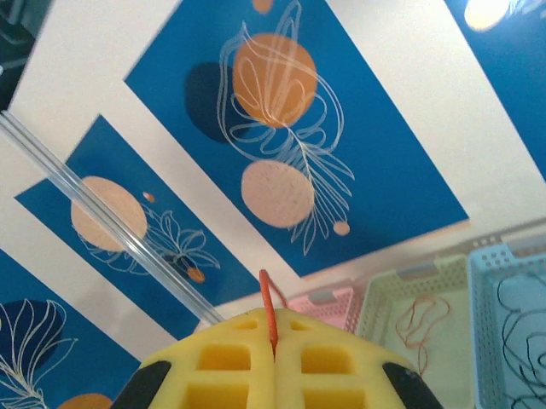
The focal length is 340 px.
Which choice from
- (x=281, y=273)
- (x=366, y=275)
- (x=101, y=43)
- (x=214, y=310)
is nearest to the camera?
(x=101, y=43)

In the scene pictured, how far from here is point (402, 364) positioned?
0.064 m

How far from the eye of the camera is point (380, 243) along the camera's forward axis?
71.3 cm

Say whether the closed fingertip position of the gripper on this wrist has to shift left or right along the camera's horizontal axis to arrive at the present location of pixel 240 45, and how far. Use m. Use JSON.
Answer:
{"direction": "left", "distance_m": 0.055}

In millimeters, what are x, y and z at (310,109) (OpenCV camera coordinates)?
(69, -170, 597)

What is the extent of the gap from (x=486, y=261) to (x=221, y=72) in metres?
0.590

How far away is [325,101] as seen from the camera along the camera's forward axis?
580 millimetres

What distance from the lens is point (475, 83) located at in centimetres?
49.0

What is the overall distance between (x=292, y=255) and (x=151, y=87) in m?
0.491

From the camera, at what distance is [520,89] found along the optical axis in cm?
47.5

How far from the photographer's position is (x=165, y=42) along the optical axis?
2.030 feet

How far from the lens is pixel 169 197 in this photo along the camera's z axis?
33.61 inches

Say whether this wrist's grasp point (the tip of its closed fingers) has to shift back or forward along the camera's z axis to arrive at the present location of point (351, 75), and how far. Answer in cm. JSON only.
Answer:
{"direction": "forward", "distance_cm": 44.7}

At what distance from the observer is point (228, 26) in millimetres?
564

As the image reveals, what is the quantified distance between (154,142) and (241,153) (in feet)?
0.714

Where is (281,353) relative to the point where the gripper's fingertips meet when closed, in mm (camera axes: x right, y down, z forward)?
(1, -3, -26)

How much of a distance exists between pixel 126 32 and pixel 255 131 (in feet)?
1.010

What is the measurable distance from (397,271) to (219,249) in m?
0.454

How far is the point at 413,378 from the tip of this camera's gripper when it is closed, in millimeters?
42

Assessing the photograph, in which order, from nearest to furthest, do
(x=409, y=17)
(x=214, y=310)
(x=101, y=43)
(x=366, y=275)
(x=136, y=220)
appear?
(x=409, y=17) < (x=101, y=43) < (x=366, y=275) < (x=136, y=220) < (x=214, y=310)

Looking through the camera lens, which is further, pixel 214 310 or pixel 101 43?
pixel 214 310

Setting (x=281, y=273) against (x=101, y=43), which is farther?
(x=281, y=273)

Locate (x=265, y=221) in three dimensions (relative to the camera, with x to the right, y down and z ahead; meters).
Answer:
(-0.013, 0.041, 0.789)

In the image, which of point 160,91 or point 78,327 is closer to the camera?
point 160,91

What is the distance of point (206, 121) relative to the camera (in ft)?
2.251

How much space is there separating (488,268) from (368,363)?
0.661 meters

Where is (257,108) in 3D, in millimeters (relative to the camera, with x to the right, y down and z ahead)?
(-27, -181, 631)
